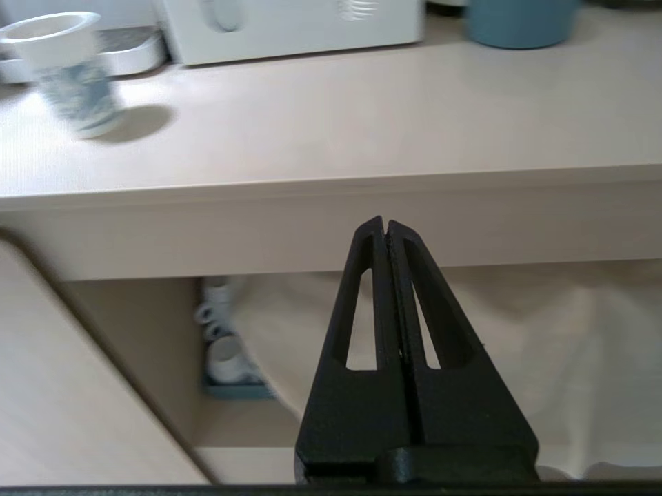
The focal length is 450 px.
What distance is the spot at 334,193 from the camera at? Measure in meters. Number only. 0.34
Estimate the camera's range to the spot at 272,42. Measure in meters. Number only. 0.50
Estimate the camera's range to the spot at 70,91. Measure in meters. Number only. 0.39
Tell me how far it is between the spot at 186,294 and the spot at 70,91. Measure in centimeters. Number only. 38
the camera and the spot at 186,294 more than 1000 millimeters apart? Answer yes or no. No
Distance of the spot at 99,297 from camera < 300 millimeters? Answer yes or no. No
